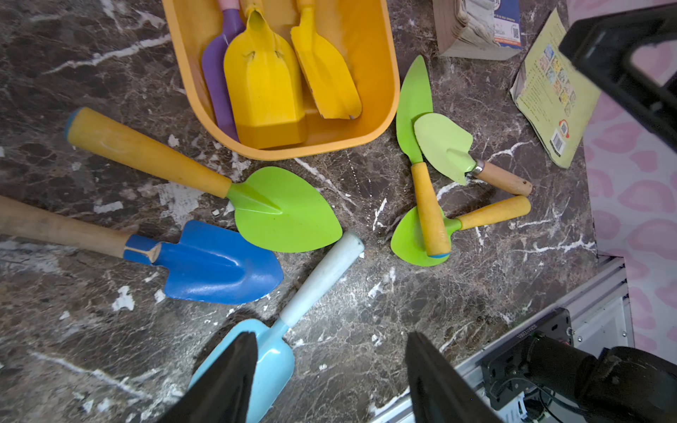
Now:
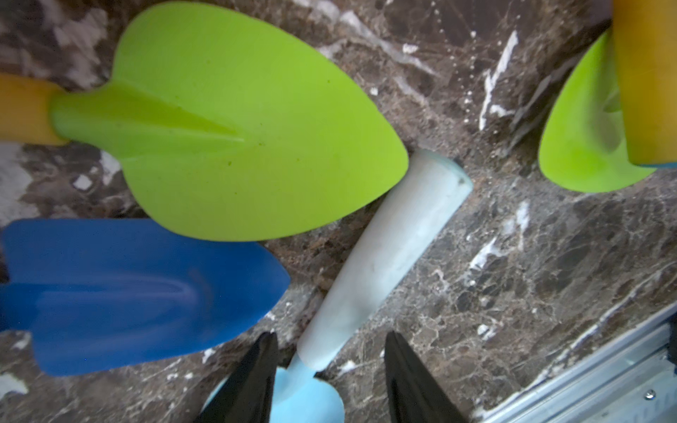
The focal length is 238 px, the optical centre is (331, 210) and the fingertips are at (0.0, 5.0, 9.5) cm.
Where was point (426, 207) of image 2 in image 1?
[346, 250]
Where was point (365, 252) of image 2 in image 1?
[320, 267]
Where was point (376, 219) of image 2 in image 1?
[327, 254]
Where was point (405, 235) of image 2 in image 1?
[337, 260]
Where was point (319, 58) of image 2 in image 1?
[315, 191]
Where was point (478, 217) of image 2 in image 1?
[372, 269]
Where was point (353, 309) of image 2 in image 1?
[311, 293]
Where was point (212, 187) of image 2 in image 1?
[265, 226]
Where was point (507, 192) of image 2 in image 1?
[385, 260]
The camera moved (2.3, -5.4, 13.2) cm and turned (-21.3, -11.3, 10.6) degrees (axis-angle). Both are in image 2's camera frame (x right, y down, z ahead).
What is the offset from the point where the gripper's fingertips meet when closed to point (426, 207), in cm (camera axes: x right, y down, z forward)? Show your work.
Same point in image 1: (346, 250)
Lens distortion: small, but non-square pixels can throw off triangulation
Estimated depth: about 8.7 cm
Right of the camera = (x - centre x) * depth / focal length = (426 - 331) * 8.7 / 238 = 3.5 cm
Down from the camera = (y - centre y) * depth / focal length = (207 - 210) * 8.7 / 238 = -0.1 cm
Offset = (right, down, depth) - fingertips = (3.5, -0.1, 8.7) - (0.0, 5.0, 9.5) = (3.5, -5.1, -0.8) cm
Between the fingers? no
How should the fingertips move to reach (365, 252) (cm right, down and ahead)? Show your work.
Same point in image 1: (320, 267)
Lens distortion: small
Without the rotation = (320, 267) rotated by (21.3, 11.3, -10.6) degrees = (370, 174)
Shift in y = 174 - 252 = -78 px
Pixels from centre = 174 - 210 = -36 px
Depth = (focal length * move down - pixels from centre * move ahead) / shift = (238 * (-5.4) - (-36) * 13.2) / (-78) = (-1285.2 - (-475.2)) / (-78) = -810 / (-78) = 10.4 cm
Right of the camera = (x - centre x) * depth / focal length = (365 - 331) * 10.4 / 238 = 1.5 cm
Down from the camera = (y - centre y) * depth / focal length = (252 - 210) * 10.4 / 238 = 1.8 cm
Offset = (right, down, depth) - fingertips = (1.5, 1.8, 10.4) - (0.0, 5.0, 9.5) = (1.5, -3.2, 0.9) cm
Between the fingers? no
